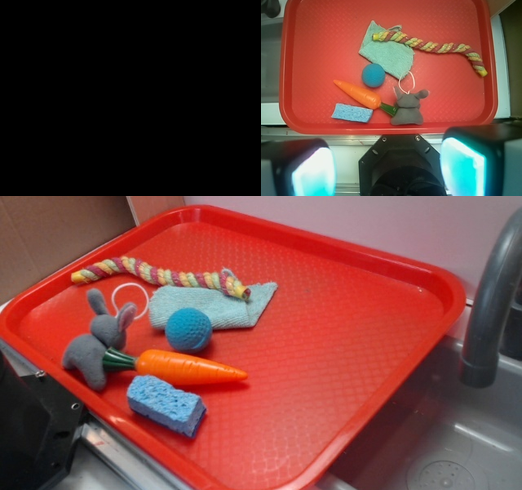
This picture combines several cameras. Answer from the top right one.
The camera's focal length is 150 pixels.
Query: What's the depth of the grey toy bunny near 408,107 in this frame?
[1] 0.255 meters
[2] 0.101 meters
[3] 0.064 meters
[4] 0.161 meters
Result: 1
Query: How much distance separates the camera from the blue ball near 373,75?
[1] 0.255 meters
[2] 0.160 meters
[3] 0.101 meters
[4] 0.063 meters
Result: 1
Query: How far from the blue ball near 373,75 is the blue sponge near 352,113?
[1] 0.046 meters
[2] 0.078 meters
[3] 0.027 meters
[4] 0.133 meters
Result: 2
